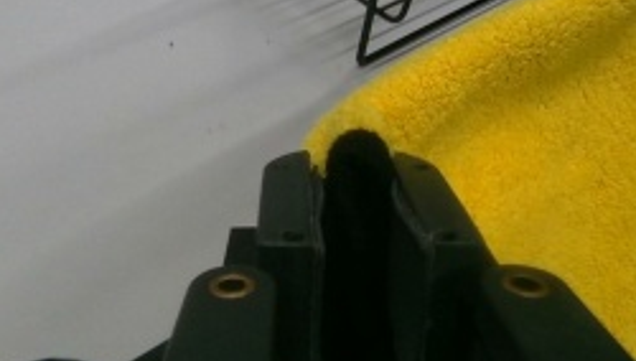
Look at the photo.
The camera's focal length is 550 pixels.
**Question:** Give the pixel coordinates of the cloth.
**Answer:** [594, 153]

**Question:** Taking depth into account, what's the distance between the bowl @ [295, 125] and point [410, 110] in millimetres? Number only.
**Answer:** Not in this picture

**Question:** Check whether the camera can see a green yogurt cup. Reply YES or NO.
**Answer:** NO

